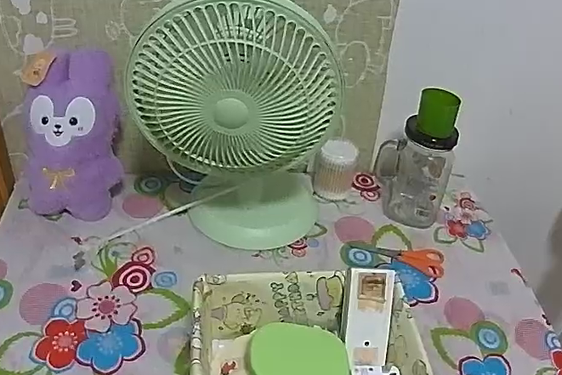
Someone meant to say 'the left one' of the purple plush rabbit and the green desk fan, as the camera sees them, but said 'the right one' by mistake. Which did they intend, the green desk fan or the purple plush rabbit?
The purple plush rabbit
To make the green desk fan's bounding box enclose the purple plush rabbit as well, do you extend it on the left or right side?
Left
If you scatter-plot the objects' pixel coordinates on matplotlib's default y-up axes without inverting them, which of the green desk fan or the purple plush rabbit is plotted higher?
The purple plush rabbit
